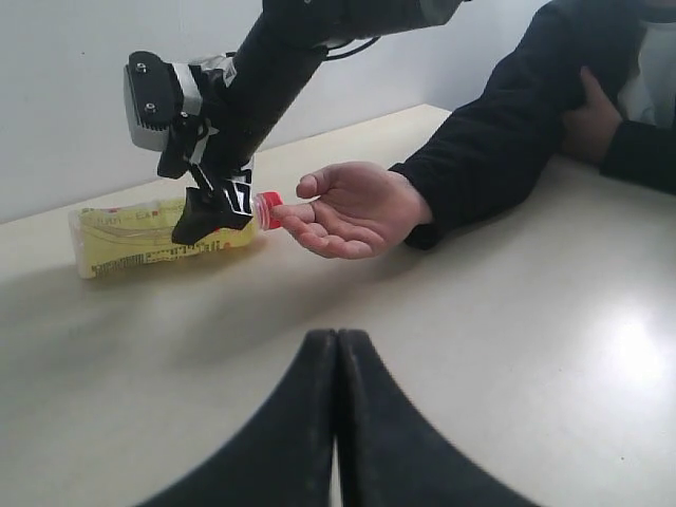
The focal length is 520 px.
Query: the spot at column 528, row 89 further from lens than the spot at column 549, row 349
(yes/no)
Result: Yes
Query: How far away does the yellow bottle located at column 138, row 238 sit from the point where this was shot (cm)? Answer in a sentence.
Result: The yellow bottle located at column 138, row 238 lies at roughly 47.4 centimeters from the camera.
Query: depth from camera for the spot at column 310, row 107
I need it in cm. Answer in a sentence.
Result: Along the camera's viewing axis, the spot at column 310, row 107 is 81.3 centimeters out.
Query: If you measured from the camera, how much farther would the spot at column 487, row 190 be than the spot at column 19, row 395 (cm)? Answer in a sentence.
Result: Seen from the camera, the spot at column 487, row 190 lies further off than the spot at column 19, row 395 by about 22.5 centimeters.
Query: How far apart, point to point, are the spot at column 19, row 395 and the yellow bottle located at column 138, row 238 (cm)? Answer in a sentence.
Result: Going straight from the spot at column 19, row 395 to the yellow bottle located at column 138, row 238 covers 15.7 centimeters.
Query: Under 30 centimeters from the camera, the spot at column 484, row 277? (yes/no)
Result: No
